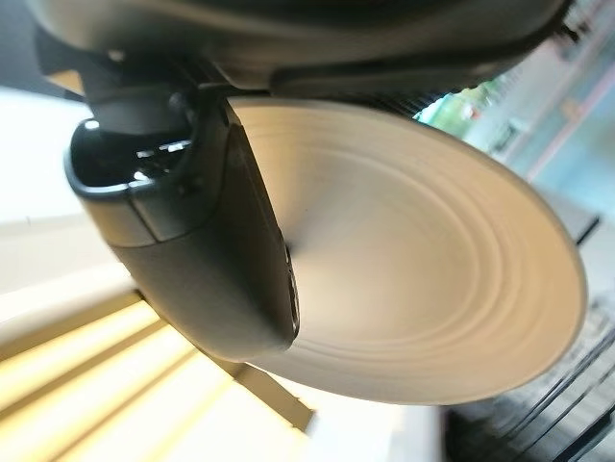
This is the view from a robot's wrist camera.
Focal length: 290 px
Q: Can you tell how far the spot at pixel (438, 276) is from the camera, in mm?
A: 121 millimeters
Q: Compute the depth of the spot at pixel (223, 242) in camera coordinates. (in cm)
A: 6.0 centimeters
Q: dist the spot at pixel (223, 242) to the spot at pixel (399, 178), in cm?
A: 6.2 centimeters
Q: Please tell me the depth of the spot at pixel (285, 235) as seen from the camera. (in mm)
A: 131 millimeters
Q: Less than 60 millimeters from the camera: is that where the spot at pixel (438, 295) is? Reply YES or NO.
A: NO
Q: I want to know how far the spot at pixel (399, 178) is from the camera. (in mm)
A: 95 millimeters
